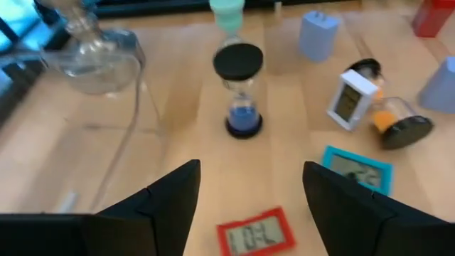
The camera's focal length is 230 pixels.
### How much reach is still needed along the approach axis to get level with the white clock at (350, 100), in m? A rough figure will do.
Roughly 0.14 m ahead of the tips.

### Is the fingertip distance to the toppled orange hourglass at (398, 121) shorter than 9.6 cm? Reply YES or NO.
NO

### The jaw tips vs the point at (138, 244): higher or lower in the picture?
The jaw tips are higher in the picture.

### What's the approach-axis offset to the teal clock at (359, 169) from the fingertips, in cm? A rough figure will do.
Approx. 10 cm.

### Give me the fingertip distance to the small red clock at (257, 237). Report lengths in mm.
117 mm, roughly.

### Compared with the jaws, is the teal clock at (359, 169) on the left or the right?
Pretty sure it's right.

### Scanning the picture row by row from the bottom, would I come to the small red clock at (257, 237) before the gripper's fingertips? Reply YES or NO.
YES.

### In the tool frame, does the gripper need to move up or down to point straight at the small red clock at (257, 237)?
Move down.

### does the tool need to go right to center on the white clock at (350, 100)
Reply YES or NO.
YES

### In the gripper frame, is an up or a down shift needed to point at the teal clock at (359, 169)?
It's down in the gripper's frame.

